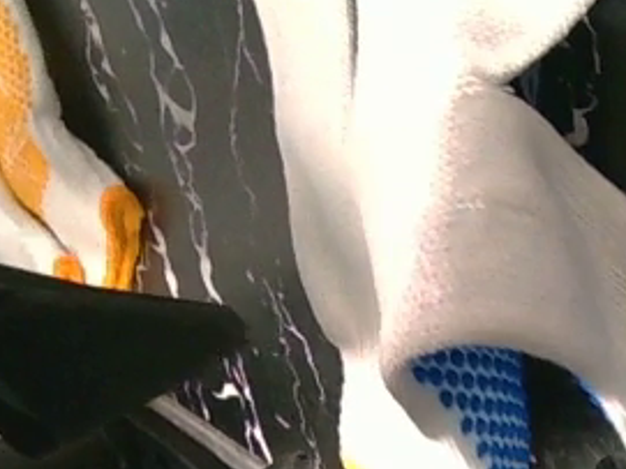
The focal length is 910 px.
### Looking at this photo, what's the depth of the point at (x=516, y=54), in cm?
16.1

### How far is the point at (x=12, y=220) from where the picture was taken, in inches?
17.3

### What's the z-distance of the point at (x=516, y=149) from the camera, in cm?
15.2

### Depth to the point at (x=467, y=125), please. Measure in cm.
15.9

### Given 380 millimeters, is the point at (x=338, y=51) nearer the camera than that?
Yes

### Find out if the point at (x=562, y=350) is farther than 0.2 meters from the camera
No

